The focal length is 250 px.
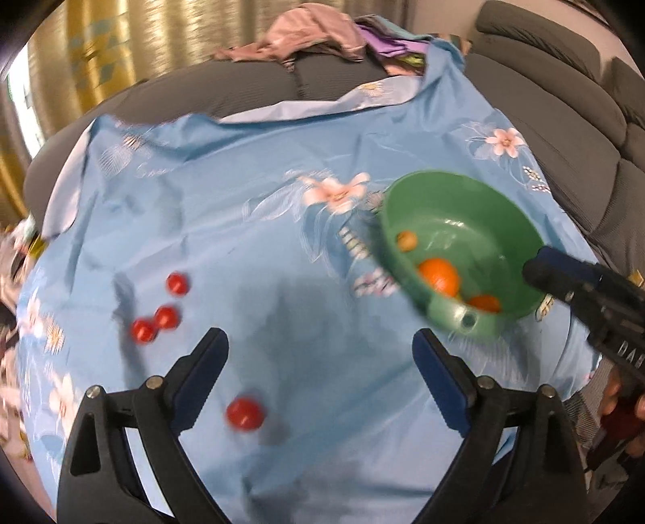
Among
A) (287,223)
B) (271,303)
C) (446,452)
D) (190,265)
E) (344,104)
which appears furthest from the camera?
(344,104)

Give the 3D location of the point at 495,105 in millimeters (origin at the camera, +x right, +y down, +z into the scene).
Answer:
(519, -474, 493)

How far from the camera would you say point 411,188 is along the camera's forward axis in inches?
10.79

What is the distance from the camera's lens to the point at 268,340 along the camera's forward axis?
22.6 cm

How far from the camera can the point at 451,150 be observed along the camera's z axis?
510mm

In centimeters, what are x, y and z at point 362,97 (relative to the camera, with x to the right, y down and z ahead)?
(9.5, -40.5, 50.0)

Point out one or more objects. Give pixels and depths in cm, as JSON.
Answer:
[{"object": "blue cloth", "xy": [242, 226], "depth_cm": 29.6}, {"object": "red tomato", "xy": [245, 414], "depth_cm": 16.1}]

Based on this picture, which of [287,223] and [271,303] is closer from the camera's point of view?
[271,303]

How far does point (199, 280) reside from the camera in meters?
0.26

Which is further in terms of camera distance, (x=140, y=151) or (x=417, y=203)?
(x=140, y=151)

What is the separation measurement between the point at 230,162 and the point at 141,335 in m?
0.35

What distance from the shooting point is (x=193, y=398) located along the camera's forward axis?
6.7 cm

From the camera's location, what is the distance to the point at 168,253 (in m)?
0.26

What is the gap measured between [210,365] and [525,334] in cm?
31.6

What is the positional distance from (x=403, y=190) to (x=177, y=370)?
271 mm

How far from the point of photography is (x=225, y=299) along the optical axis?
0.825 ft

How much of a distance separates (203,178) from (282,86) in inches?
11.98

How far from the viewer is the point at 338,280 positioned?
0.876 ft
